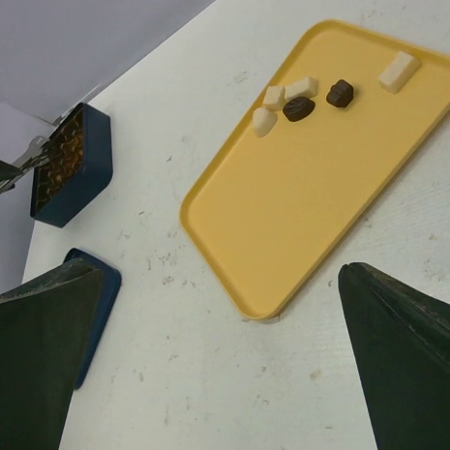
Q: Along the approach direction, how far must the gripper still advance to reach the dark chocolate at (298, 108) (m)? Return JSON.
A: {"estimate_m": 0.308}
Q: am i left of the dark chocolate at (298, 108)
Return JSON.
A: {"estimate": true}
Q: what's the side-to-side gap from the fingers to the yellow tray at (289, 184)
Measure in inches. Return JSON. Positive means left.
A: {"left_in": -2.9}
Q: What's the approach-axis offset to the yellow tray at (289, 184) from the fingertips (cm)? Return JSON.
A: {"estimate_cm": 23.6}
